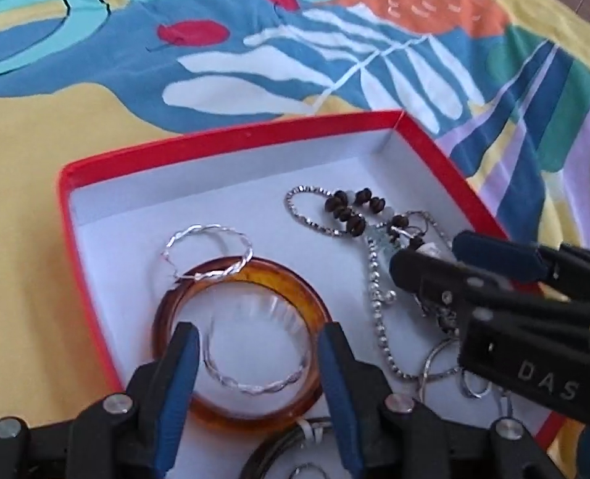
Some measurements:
how far away is the spot at pixel 135,221 from the camera in this shot
Answer in m.
=> About 0.164 m.
how far away is the spot at pixel 203,466 from the camera in this shot
Answer in m.
=> About 0.119 m.
how far away is the spot at pixel 494,283 from the camera in this shot
Answer in m.
=> About 0.128 m.
